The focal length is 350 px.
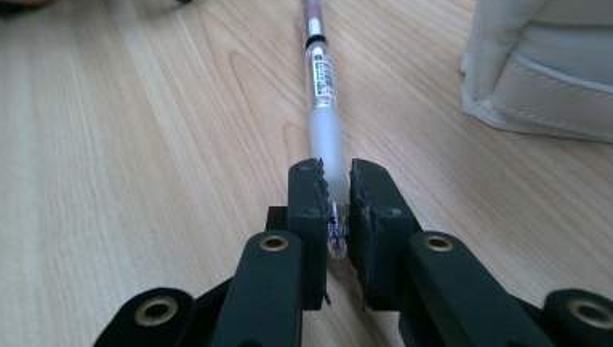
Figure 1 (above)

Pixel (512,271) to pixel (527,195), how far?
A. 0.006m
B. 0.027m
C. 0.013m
B. 0.027m
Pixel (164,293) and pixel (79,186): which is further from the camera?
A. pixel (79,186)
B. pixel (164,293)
A. pixel (79,186)
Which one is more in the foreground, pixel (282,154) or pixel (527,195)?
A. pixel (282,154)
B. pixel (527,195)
B. pixel (527,195)
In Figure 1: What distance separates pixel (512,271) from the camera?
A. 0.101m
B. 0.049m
A. 0.101m
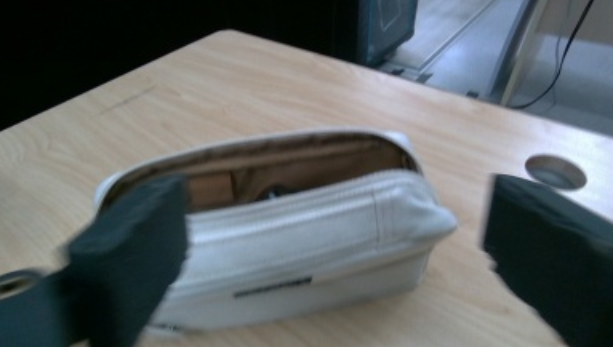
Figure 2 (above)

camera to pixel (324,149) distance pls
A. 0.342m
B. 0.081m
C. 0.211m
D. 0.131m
C. 0.211m
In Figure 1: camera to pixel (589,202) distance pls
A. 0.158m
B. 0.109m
B. 0.109m
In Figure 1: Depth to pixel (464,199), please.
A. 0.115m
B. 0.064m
A. 0.115m
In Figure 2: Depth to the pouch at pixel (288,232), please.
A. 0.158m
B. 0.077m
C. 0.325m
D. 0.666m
A. 0.158m
